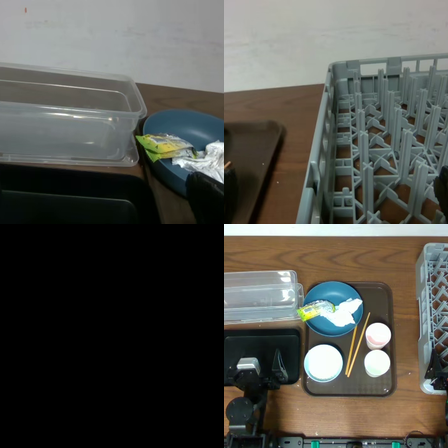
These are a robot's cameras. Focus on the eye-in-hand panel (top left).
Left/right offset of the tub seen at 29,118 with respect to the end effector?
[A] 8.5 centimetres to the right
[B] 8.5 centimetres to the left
[B] 8.5 centimetres to the left

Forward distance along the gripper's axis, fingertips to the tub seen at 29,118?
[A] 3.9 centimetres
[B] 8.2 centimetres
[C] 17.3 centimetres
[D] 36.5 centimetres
[C] 17.3 centimetres

